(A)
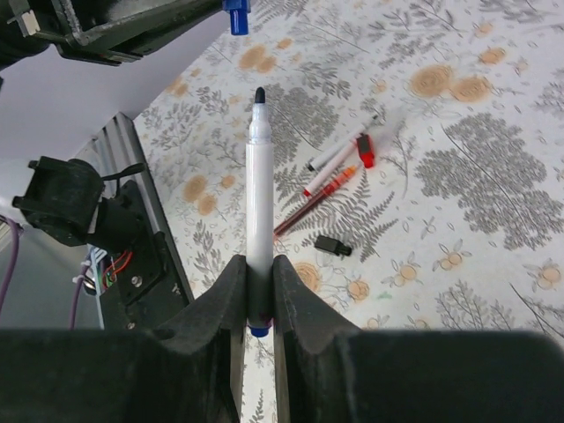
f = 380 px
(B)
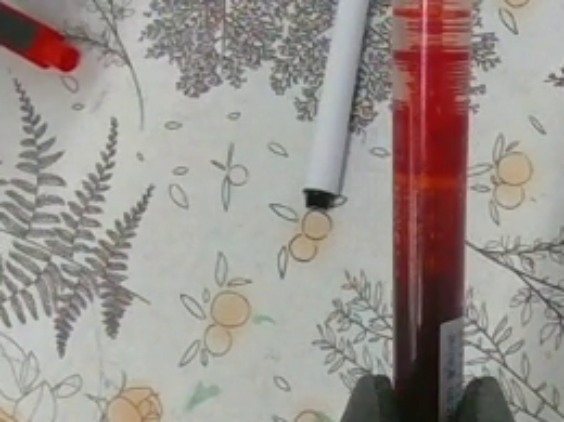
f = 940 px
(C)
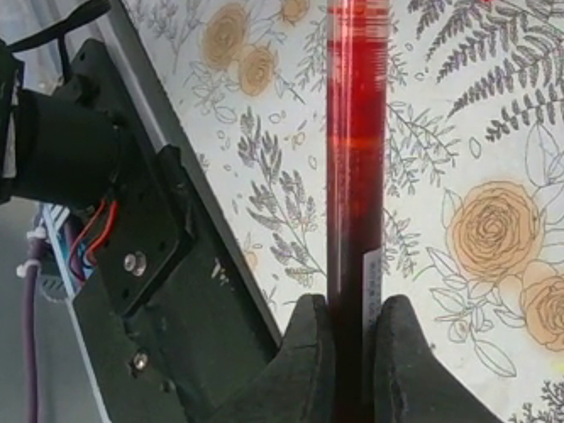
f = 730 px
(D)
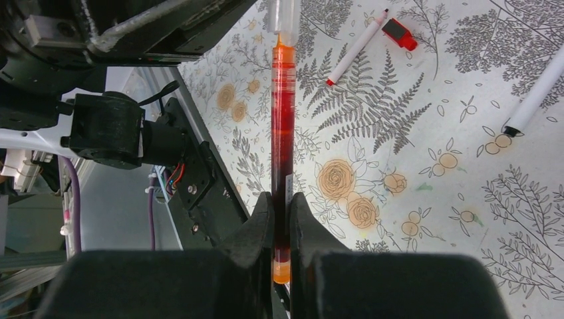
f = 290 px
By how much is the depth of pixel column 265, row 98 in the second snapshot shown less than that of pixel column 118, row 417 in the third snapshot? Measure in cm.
12.4

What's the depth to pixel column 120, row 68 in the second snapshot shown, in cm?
32.3

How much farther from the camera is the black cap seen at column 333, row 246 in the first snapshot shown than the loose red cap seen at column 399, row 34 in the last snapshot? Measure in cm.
9.9

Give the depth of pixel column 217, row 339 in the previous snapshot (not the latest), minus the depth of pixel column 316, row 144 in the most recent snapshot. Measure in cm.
7.8

